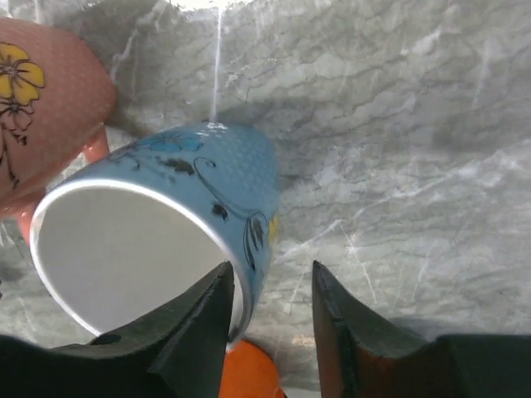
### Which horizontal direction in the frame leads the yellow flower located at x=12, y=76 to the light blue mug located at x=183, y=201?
Right.

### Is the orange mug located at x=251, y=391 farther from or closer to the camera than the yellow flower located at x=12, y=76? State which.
Farther.

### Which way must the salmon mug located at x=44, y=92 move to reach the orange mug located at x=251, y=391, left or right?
Right.

